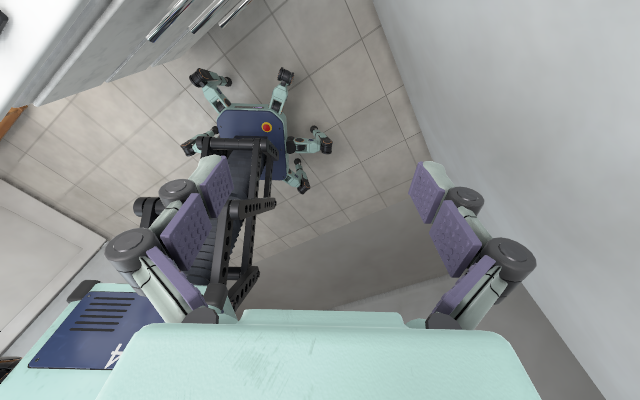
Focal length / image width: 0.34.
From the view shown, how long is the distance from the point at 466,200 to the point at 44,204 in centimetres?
268.6

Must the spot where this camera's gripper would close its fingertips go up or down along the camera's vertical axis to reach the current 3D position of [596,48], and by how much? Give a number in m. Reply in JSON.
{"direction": "up", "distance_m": 0.122}

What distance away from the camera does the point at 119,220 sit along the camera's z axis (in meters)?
1.898

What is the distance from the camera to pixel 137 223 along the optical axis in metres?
1.917

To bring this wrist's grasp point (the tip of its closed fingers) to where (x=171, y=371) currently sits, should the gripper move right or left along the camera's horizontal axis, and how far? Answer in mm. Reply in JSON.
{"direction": "left", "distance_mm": 27}

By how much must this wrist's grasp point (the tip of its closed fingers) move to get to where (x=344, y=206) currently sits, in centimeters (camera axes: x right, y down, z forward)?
(18.3, 6.4, 163.9)

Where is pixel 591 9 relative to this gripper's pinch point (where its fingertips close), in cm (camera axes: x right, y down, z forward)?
(23.2, -14.9, 6.4)

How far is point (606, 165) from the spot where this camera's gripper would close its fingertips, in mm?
341

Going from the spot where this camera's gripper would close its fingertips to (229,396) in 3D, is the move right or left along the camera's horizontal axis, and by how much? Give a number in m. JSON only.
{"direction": "left", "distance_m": 0.016}

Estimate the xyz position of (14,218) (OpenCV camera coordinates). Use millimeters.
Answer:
(-2062, 125, 1598)

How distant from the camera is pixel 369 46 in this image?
1.140 m

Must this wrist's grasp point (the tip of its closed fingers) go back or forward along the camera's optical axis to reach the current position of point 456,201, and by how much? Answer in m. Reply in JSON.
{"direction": "back", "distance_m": 0.035}

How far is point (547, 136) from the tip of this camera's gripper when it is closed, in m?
0.384

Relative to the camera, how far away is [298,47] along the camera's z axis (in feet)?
3.759

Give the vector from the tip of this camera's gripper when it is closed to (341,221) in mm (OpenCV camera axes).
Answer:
(169, 186, 1737)

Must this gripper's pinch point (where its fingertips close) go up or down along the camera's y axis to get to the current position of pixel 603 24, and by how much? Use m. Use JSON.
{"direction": "up", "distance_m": 0.133}

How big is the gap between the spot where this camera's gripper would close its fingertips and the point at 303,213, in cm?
169.7

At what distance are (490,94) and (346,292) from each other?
2417 millimetres

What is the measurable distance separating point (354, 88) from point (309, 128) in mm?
330

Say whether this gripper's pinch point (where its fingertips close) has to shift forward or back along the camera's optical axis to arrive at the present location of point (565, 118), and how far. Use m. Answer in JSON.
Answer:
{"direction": "forward", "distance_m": 0.149}
